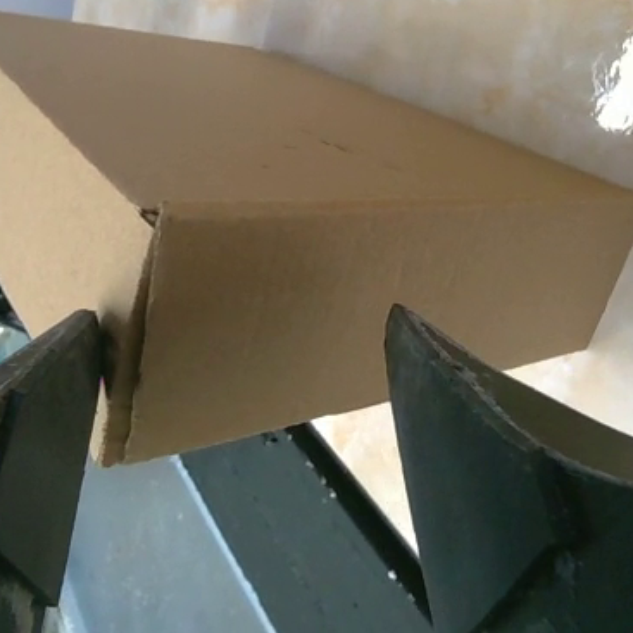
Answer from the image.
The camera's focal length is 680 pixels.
Q1. How far must the fingertips go to be at the box located at (238,204)? Measure in centimetres. Just the number.
A1. 2.8

